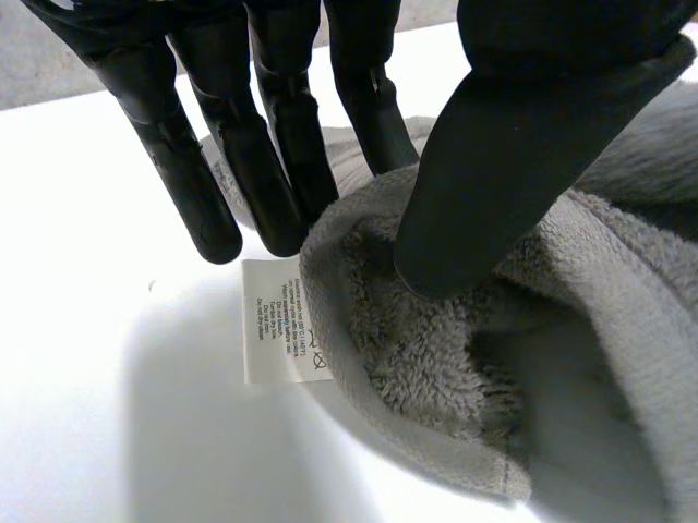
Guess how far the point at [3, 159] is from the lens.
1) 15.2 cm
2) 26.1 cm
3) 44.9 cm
3
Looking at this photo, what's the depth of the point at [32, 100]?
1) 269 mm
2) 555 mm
2
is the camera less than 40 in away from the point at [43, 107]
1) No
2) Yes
2
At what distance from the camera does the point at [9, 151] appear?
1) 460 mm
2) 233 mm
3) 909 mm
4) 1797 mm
1
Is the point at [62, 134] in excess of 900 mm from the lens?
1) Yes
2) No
2
